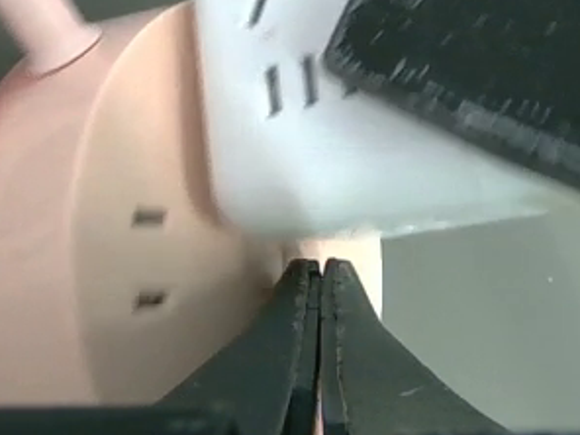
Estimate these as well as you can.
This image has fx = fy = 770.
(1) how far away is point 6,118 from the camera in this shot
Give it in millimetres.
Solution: Around 112 millimetres.
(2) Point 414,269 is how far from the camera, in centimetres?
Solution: Around 23.7 centimetres.
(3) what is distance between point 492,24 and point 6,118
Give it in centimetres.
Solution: Around 7.0 centimetres.
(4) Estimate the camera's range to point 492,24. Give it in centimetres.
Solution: Around 9.0 centimetres.
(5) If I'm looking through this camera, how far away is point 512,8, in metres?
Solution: Around 0.089 metres.
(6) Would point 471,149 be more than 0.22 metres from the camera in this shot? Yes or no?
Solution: No.
